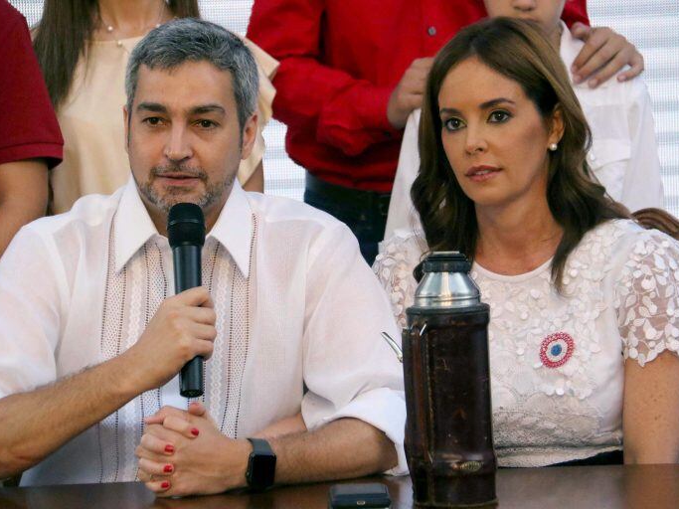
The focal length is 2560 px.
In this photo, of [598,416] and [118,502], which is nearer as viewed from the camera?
[118,502]

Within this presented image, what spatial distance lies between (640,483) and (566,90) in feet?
6.75

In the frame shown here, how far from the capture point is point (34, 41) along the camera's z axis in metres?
6.67

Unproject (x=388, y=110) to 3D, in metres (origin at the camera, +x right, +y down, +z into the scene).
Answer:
(0.13, -0.38, 6.74)

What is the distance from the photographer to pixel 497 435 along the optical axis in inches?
224

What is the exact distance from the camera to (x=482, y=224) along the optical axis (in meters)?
6.11

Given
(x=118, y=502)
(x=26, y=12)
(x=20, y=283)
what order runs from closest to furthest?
1. (x=118, y=502)
2. (x=20, y=283)
3. (x=26, y=12)

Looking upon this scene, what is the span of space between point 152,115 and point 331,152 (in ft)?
6.14

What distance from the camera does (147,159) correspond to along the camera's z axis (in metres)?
5.24

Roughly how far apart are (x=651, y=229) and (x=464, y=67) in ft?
1.91

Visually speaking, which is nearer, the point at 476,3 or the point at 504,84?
the point at 504,84

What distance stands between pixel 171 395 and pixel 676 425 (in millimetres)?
1090

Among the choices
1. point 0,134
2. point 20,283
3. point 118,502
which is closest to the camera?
point 118,502

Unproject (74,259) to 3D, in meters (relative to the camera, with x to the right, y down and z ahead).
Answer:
(-0.55, 0.01, 5.25)

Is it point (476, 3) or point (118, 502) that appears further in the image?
point (476, 3)

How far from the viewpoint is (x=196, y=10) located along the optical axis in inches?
269

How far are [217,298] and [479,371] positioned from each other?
5.77ft

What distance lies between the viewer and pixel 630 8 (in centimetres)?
907

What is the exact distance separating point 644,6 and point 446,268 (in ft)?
18.4

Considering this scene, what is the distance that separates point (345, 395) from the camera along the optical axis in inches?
198

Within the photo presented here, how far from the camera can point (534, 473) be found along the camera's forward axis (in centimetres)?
429

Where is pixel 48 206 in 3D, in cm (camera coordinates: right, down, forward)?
(-75, -12, 661)

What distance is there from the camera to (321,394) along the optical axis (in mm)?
5133
